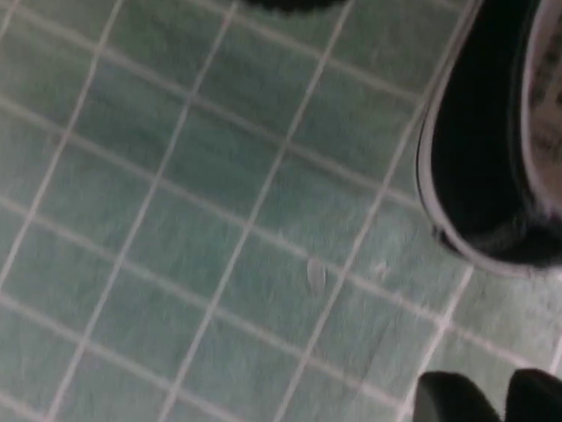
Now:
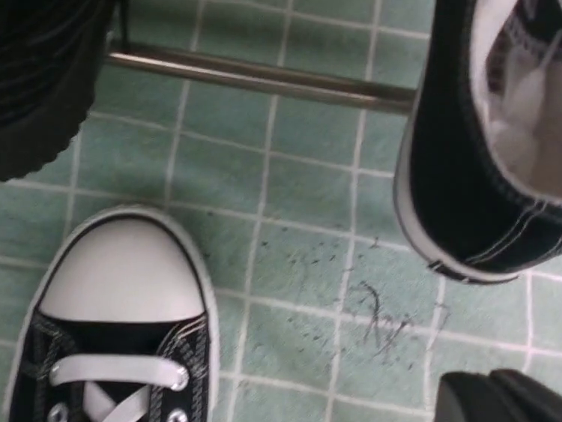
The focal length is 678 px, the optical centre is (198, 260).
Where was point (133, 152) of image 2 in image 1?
[405, 33]
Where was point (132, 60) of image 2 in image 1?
out of view
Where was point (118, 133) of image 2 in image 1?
[394, 6]
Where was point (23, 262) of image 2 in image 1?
[250, 122]
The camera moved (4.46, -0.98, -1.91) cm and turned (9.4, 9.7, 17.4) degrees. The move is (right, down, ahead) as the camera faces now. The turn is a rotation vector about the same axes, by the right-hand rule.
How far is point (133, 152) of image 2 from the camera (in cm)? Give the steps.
In image 1: (405, 33)
Lens distortion: small
Corrected for the turn = (405, 33) rotated by (-9.4, -9.7, -17.4) degrees = (225, 124)
Disparity in x = 225 − 133 = 92 px
Pixels from centre = 225 − 198 = 27 px
Depth = (focal length × move right − pixels from centre × move ahead) ÷ disparity = (678 × 4.46 − 27 × (-1.91)) ÷ 92 = (3023.88 − (-51.57)) ÷ 92 = 3075.45 ÷ 92 = 33.4 cm
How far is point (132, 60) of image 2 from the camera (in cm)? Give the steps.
In image 1: out of view, so can't triangulate
Depth ≈ 29.2 cm
